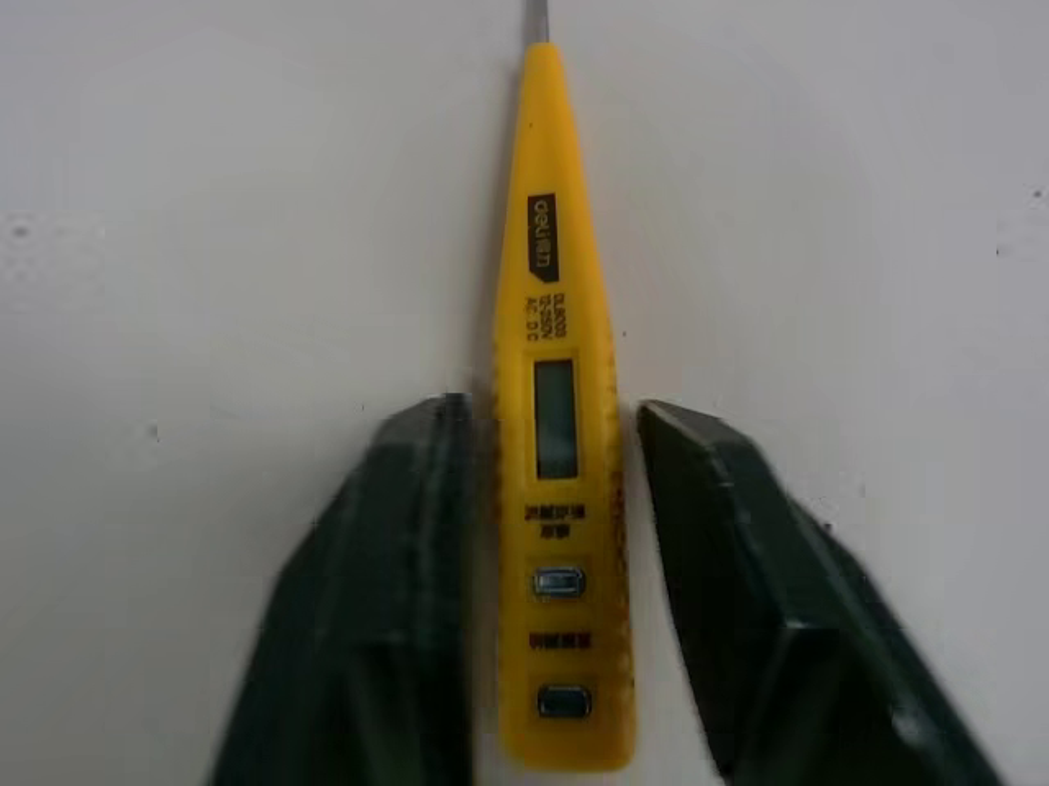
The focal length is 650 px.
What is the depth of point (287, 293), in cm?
9.9
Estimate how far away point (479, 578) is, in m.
0.096
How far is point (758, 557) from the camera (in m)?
0.061
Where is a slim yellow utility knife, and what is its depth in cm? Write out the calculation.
Position in the image: (566, 662)
Opposite edges: (495, 391), (615, 384)
Apparent size = sqrt((615 - 495)^2 + (391 - 384)^2) = 120 px
Actual size ≈ 1.7 cm
Distance from the camera = focal length * actual size / apparent size = 650 * 1.7 / 120 = 9.2 cm
